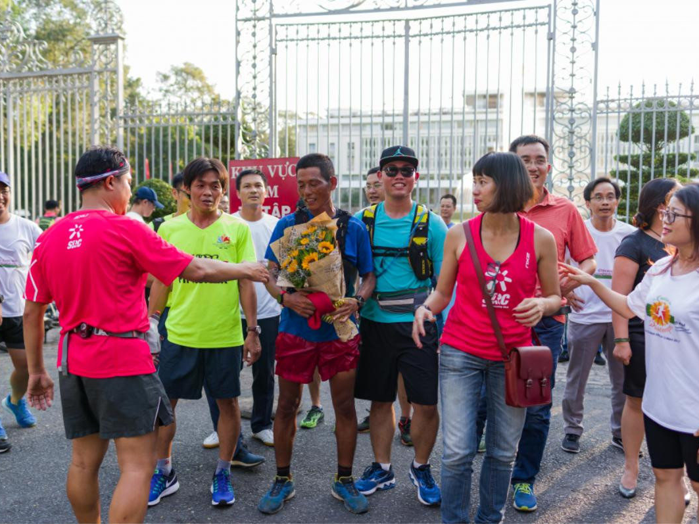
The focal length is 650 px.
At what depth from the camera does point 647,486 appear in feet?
13.8

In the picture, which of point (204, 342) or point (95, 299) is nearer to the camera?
point (95, 299)

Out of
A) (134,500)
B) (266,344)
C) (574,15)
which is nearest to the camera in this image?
(134,500)

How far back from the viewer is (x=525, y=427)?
12.9ft

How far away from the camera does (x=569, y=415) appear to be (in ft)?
16.1

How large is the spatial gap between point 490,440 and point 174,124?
799 centimetres

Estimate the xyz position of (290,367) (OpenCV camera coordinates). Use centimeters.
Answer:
(-35, 62, 380)

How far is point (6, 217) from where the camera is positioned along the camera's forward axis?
5.52 metres

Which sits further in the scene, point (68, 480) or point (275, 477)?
point (275, 477)

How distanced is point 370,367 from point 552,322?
1.15 m

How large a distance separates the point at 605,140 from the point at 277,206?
4.32 m

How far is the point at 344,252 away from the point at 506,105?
19.3 ft

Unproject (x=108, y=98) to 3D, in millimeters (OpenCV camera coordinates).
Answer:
(-3796, -2576, 10072)

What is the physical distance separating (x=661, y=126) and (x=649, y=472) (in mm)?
6241

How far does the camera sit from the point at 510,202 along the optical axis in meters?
3.06

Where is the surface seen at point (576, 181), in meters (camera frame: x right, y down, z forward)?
(3.10, -1.11, 8.92)

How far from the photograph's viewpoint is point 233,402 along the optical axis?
403cm

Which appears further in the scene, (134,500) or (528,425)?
(528,425)

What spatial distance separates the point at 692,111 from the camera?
8354mm

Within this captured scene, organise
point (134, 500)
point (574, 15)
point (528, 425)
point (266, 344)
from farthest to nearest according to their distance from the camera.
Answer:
point (574, 15) > point (266, 344) > point (528, 425) > point (134, 500)

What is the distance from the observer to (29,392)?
10.4 ft

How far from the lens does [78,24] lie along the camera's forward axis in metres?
26.1

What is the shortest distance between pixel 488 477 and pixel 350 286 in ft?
4.42
